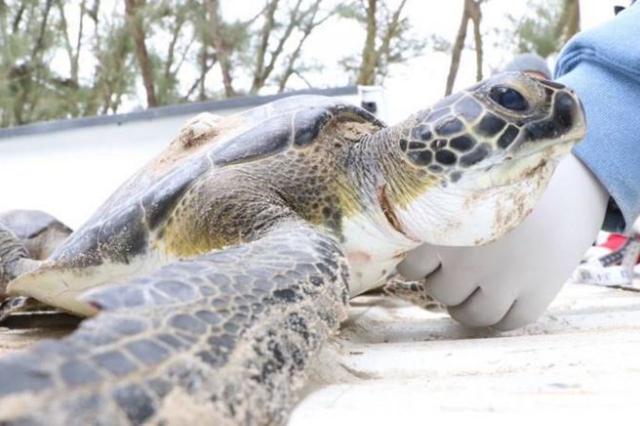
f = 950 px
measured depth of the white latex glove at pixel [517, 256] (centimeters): 53.7
